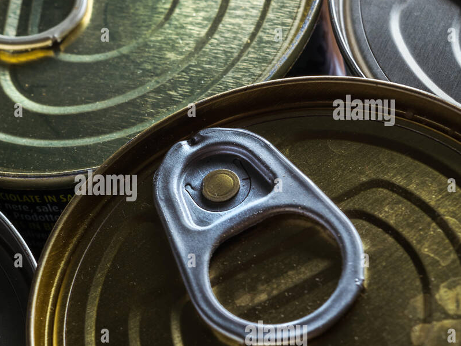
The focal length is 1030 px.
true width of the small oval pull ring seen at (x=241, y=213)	2.3 centimetres
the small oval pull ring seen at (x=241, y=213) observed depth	15.1 centimetres
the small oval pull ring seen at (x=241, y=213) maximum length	3.5 centimetres
